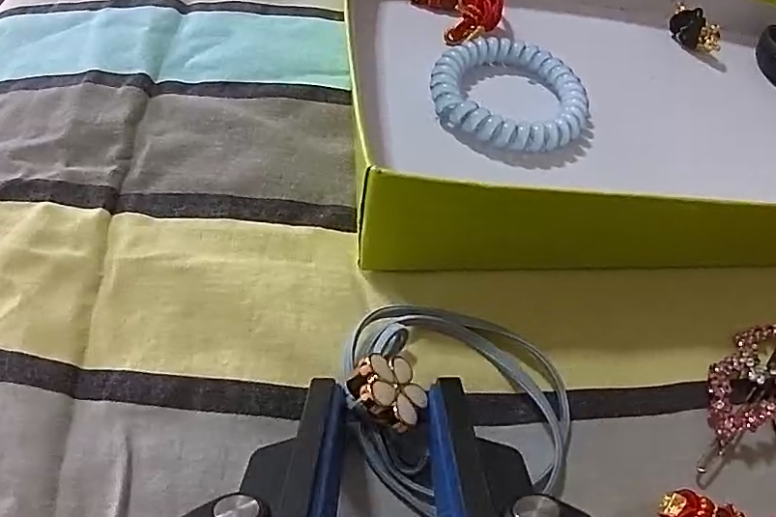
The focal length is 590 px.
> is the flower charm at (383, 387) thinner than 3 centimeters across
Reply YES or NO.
YES.
